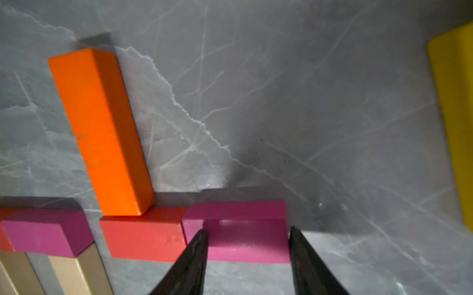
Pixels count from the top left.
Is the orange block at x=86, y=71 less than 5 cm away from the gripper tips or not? no
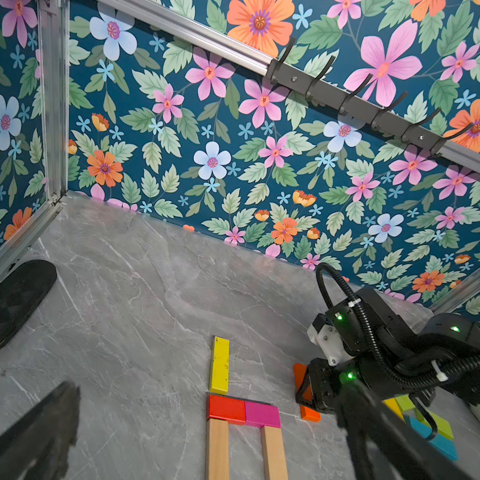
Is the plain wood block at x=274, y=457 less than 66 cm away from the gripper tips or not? yes
